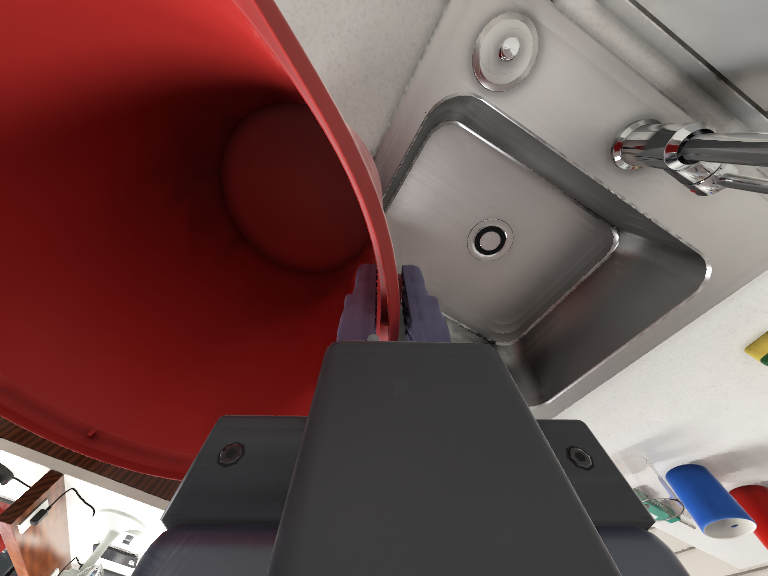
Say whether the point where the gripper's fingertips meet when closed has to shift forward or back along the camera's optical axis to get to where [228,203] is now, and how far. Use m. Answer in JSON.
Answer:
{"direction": "forward", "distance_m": 0.198}

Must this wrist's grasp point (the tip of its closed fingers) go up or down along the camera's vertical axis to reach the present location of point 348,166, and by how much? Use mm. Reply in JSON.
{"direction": "up", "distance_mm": 30}

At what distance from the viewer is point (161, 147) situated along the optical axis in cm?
26.1

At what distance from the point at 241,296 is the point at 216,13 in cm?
26.7

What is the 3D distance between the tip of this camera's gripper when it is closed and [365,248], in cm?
20.9

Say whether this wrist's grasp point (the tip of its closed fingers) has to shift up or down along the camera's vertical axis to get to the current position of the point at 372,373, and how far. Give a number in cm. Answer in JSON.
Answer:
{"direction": "down", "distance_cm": 2.0}

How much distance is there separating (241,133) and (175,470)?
0.334 meters

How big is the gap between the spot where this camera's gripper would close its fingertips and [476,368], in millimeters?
126

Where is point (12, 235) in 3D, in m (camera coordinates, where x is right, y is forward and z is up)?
(-0.249, 0.188, 0.035)

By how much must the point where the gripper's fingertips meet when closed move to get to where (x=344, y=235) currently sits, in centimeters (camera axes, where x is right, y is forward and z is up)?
(-5.5, 20.1, 6.3)

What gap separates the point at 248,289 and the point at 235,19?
290 millimetres

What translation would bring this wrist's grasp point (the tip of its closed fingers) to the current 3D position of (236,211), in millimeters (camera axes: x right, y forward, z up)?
(-198, 202, 95)

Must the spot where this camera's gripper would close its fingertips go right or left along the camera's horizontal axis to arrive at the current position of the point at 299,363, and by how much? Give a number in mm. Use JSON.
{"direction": "left", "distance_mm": 79}

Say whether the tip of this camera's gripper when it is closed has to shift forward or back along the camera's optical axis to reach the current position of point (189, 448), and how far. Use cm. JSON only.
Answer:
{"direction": "forward", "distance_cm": 3.3}

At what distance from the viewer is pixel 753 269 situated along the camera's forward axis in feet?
1.252

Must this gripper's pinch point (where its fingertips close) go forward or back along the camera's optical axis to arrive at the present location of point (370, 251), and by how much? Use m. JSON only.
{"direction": "forward", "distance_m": 0.159}

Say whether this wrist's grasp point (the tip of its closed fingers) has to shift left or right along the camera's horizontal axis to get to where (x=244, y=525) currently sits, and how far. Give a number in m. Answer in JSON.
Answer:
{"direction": "left", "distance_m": 0.025}

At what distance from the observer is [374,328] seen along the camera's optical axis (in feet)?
0.356

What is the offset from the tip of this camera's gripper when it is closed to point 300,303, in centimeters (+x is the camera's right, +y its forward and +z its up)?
(-10.4, 17.1, -2.5)

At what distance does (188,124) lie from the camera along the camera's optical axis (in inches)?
10.54
